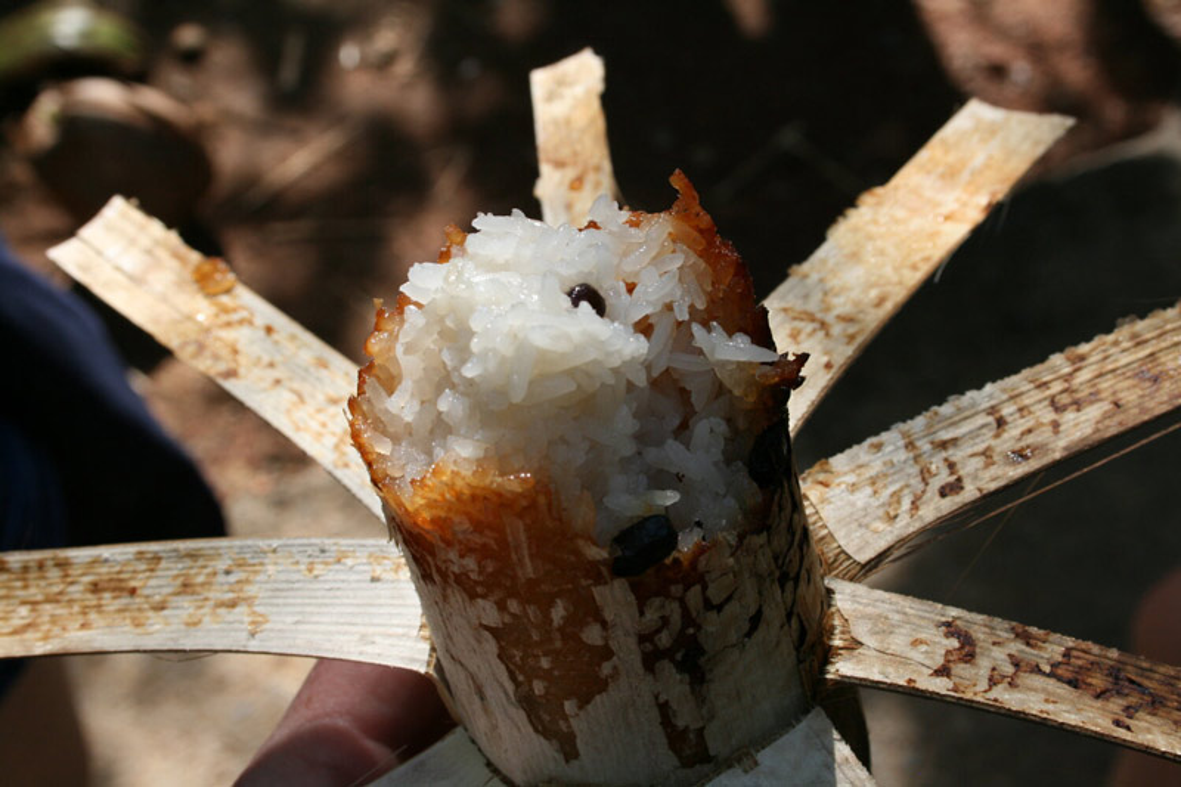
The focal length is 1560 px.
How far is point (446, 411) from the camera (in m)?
0.140
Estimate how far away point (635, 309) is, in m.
0.140
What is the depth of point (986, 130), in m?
0.192
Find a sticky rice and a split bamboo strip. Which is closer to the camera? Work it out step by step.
Sticky rice: at (582, 368), depth ~ 13.6 cm
Split bamboo strip: at (223, 332), depth ~ 19.0 cm
Compare the depths: 13.6 < 19.0
Closer: sticky rice
